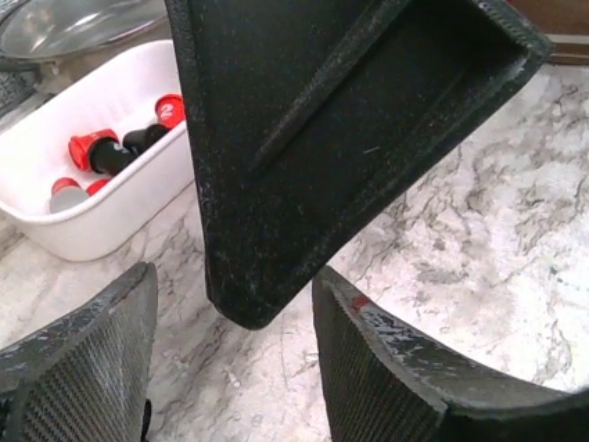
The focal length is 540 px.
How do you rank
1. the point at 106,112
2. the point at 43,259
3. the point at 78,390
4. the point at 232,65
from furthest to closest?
the point at 106,112
the point at 43,259
the point at 232,65
the point at 78,390

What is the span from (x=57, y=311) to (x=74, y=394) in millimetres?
351

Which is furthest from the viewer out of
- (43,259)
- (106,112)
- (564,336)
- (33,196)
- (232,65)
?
(106,112)

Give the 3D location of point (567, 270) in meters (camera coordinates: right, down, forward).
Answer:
(0.169, 0.031, 0.354)

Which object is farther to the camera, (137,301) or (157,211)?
(157,211)

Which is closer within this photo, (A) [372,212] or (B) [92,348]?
(B) [92,348]

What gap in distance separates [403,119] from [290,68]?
0.024 meters

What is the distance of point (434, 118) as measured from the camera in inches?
4.06

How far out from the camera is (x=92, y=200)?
14.68 inches

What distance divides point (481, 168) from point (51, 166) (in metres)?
0.383

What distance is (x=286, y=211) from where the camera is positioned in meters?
0.112

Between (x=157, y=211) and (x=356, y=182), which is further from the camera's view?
(x=157, y=211)

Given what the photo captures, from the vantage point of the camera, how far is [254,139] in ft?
0.351

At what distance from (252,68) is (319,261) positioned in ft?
0.138

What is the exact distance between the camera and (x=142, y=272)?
13.2cm

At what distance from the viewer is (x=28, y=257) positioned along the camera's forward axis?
0.440 meters

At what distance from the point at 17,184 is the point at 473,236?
389 mm

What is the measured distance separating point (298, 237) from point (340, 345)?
23 millimetres

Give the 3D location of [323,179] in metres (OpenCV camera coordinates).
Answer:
(0.006, -0.008, 0.109)

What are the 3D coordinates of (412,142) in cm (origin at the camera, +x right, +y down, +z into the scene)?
(2.2, -1.5, 10.5)

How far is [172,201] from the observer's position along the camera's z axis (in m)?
0.460

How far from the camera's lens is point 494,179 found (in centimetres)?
42.1

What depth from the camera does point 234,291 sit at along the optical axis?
0.385ft
